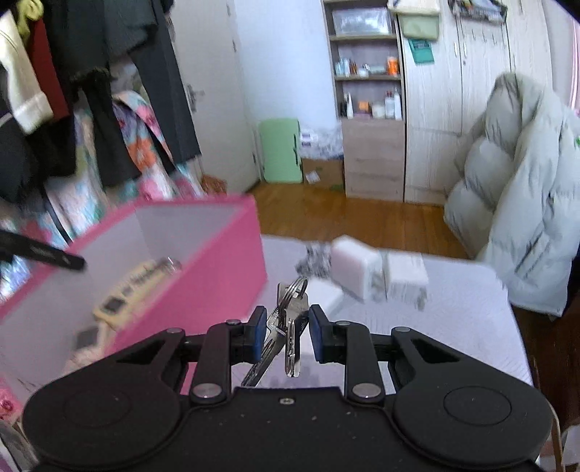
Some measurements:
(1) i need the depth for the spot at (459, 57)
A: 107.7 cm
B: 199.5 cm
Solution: A
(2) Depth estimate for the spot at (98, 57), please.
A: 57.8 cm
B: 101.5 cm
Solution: A
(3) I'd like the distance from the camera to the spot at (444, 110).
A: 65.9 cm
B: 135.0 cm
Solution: B
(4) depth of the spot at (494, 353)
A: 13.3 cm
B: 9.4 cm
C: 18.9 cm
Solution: C
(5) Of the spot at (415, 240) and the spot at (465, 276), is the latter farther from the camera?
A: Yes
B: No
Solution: B
